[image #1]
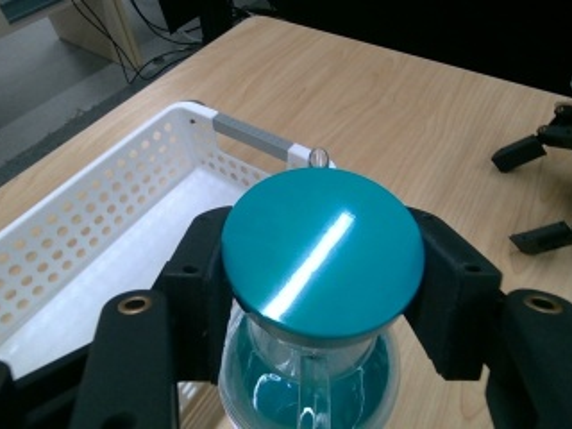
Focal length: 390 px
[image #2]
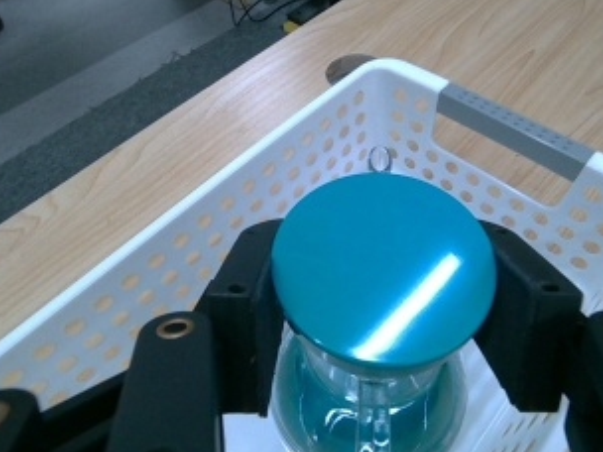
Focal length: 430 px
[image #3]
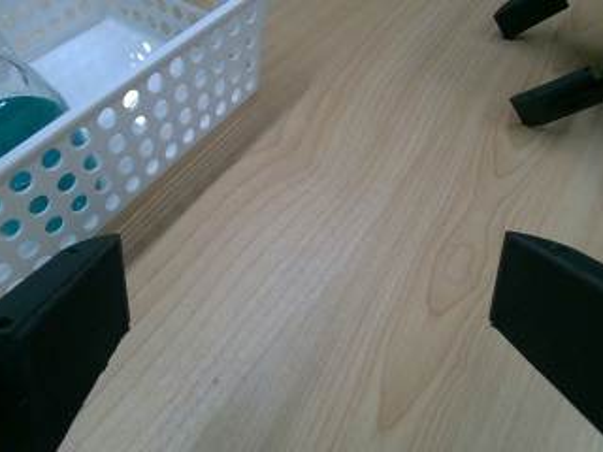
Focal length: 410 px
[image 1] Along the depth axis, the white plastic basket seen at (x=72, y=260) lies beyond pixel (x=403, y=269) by 24 centimetres.
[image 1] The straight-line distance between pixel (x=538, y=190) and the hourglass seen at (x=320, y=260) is 37 centimetres.
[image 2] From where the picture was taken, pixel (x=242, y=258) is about 8 centimetres away.
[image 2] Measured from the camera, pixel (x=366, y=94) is 25 centimetres away.
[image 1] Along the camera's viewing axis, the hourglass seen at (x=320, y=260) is 8 centimetres out.
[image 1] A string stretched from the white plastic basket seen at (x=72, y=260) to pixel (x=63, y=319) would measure 5 centimetres.
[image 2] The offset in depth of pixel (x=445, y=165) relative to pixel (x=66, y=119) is -105 centimetres.
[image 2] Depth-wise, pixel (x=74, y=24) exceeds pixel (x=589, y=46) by 125 centimetres.
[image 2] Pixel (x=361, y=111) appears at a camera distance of 25 centimetres.
